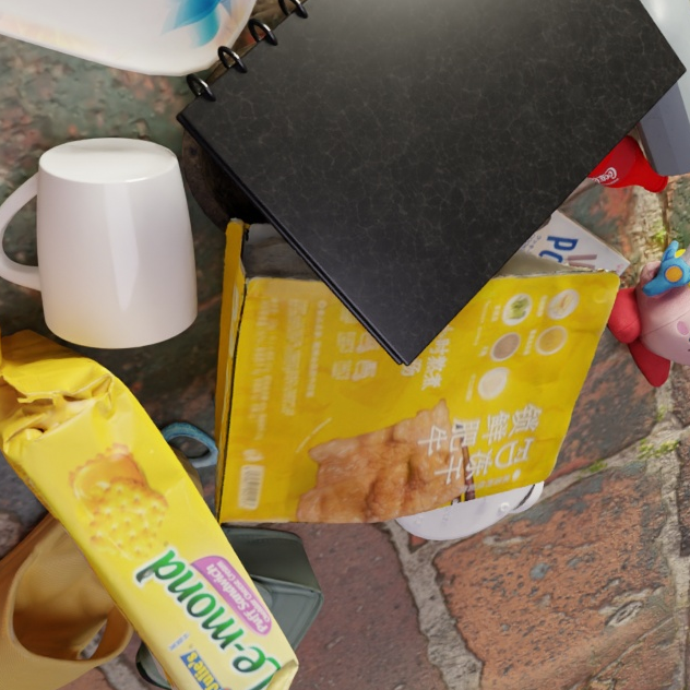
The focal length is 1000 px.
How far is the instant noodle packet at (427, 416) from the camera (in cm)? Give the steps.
Edges: (217, 350), (596, 350)
Real size: about 22.0 cm
Size in the image = 596 - 217 = 379 px
Depth = focal length * real size / size in the image = 1000 * 22.0 / 379 = 58.0 cm
